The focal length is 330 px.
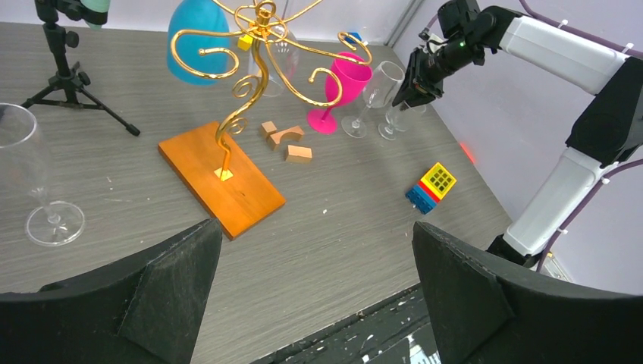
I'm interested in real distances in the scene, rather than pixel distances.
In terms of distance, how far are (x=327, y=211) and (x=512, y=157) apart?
552 mm

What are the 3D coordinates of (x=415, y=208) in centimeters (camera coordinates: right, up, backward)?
(21.1, -5.7, -73.9)

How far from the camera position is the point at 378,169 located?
0.760 meters

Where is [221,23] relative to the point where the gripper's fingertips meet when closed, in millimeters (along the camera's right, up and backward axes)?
(-122, 217, -255)

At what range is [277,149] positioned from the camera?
676 mm

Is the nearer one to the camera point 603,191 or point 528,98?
point 603,191

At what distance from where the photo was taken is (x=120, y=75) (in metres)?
0.626

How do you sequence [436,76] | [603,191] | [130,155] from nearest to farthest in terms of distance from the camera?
[130,155]
[436,76]
[603,191]

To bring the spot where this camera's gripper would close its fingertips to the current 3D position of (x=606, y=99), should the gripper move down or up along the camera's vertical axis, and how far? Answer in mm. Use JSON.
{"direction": "up", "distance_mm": 127}

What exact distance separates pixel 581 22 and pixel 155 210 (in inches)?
36.26

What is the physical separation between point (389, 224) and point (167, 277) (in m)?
0.619

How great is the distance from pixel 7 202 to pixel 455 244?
0.584 m

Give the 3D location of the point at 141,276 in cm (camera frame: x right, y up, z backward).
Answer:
(-4.6, -2.4, -8.3)

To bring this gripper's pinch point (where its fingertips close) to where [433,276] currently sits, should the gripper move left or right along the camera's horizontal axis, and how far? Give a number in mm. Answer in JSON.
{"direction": "right", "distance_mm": 44}

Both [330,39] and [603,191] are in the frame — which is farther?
[330,39]

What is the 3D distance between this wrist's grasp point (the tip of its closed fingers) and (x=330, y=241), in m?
0.470

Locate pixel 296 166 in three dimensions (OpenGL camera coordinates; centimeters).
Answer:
(-5.1, 3.3, -67.3)

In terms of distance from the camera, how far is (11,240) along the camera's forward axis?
42.6 centimetres

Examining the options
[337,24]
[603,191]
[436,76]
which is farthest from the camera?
[337,24]

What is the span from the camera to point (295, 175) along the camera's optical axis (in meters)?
0.659

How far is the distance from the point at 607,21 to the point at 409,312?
0.705 metres

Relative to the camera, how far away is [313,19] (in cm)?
91.1

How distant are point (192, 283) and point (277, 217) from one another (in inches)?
18.94

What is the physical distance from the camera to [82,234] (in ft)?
1.508

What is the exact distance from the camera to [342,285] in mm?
571

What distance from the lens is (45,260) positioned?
428 mm
